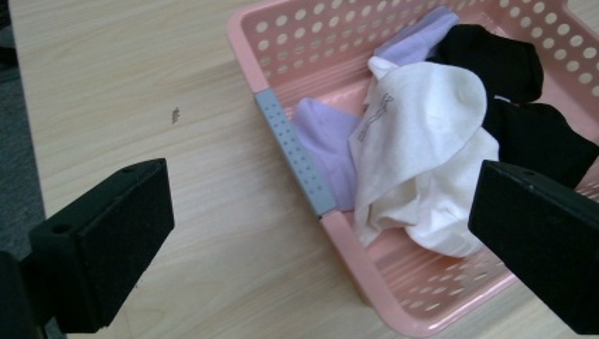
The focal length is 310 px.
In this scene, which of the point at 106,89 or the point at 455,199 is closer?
the point at 455,199

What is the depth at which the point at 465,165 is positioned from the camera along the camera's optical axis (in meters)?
0.219

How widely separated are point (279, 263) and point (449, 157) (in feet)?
0.442

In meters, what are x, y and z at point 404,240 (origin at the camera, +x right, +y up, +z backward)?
(0.078, -0.053, -0.226)

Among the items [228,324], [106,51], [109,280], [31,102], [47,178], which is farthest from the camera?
[106,51]

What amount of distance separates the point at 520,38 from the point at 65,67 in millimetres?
436

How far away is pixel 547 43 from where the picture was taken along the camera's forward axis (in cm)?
28.6

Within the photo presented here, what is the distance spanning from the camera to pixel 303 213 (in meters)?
0.234

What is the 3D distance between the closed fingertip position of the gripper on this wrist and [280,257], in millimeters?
128

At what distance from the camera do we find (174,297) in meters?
0.207

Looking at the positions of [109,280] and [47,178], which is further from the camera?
[47,178]

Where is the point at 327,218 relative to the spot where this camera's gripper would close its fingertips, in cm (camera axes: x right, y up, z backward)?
(0.3, -2.1, -3.6)

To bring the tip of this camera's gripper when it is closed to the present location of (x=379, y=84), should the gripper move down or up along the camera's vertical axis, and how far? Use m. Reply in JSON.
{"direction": "up", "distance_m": 0.067}

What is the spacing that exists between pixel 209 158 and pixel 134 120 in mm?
75

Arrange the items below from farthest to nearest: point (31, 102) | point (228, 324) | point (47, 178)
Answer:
1. point (31, 102)
2. point (47, 178)
3. point (228, 324)

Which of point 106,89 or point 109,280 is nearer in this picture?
point 109,280

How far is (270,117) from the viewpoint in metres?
0.167

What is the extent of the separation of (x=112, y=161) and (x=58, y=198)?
4.5cm

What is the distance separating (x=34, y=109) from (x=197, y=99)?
0.136 m

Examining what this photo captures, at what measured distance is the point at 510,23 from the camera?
0.306 m

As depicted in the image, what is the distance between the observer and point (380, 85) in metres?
0.231

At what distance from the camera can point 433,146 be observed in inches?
7.65

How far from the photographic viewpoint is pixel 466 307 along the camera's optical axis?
134 mm

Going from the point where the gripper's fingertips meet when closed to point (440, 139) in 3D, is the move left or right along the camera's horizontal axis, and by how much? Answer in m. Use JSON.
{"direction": "right", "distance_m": 0.081}

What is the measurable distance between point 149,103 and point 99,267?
0.779 feet

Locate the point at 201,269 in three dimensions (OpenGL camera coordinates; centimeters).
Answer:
(-6.9, -7.0, -21.5)

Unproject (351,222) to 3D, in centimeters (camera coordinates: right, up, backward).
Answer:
(3.9, -4.0, -23.0)
